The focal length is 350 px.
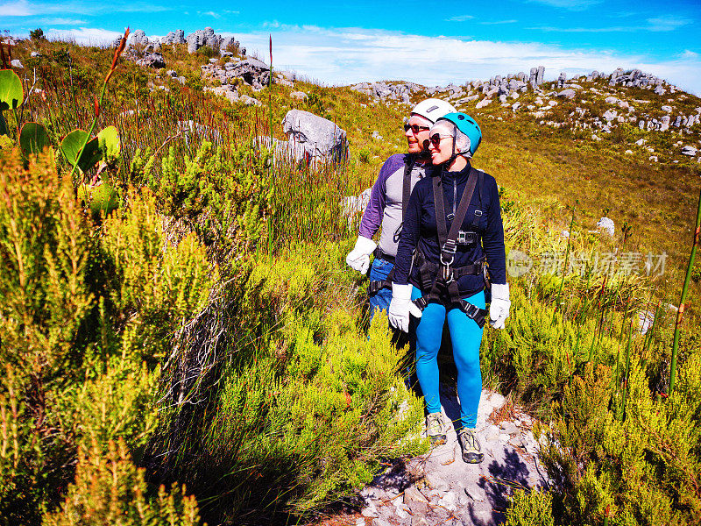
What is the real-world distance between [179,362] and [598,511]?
1818 millimetres

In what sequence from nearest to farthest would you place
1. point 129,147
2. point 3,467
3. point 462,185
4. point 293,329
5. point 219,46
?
point 3,467 → point 462,185 → point 293,329 → point 129,147 → point 219,46

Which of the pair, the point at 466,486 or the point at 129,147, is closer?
the point at 466,486

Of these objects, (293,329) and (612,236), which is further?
(612,236)

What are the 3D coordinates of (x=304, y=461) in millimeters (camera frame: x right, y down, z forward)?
(-233, 1005, 1764)

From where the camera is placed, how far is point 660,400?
58.0 inches

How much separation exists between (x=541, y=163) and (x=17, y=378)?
23528 millimetres

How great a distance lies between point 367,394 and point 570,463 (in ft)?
3.32

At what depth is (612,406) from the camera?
6.01 ft

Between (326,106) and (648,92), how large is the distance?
128 feet

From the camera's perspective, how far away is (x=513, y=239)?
5.79 m

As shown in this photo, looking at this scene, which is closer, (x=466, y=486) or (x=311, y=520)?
(x=311, y=520)

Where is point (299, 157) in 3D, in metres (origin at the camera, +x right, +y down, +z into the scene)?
(-1.08, -2.22, 7.31)

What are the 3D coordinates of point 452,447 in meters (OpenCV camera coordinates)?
(0.73, 1.31, 2.48)

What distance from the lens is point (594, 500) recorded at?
134 centimetres

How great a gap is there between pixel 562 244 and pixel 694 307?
3731 mm

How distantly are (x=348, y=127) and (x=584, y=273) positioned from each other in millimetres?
11949

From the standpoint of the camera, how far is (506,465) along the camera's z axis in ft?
7.73

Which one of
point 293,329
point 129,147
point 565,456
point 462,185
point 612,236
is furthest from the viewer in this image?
point 612,236

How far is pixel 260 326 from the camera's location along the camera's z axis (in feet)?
8.09

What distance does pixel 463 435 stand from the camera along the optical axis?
2.41 metres

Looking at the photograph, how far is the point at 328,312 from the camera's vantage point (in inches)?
129

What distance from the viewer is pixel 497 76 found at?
49.7 metres
